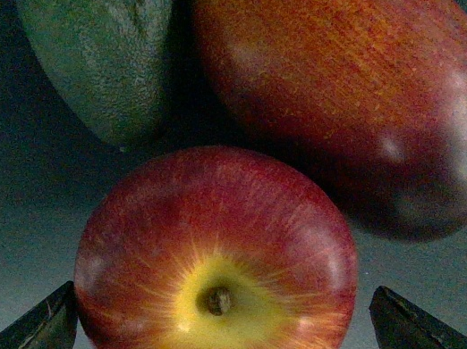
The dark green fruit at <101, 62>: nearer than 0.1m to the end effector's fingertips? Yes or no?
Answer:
Yes.
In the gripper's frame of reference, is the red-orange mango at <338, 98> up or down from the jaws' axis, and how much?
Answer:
Up by 0.051m.
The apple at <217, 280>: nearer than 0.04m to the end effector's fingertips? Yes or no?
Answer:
Yes.
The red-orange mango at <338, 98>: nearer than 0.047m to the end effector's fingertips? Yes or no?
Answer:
No.
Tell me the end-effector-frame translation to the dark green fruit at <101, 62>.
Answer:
Left by 0.034m / up by 0.058m / forward by 0.030m.
